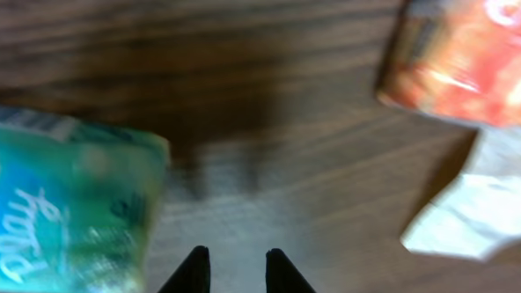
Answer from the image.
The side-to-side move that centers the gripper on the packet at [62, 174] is 4.6 cm left.
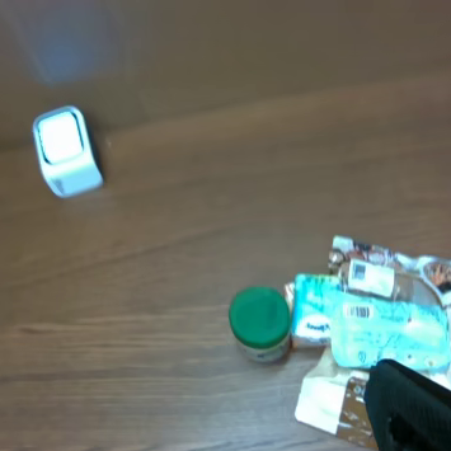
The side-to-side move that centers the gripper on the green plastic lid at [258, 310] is 9.2 cm right.
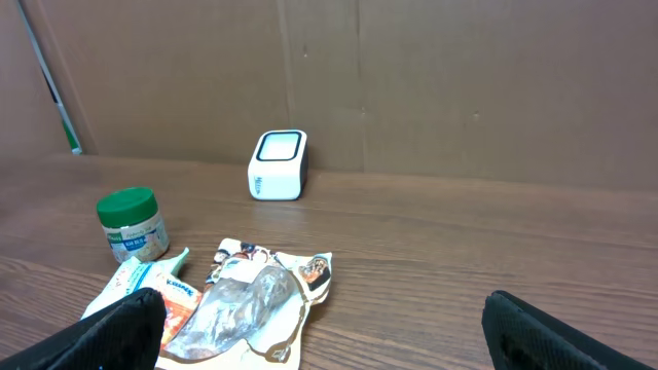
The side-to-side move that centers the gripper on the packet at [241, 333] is 7.7 cm left.
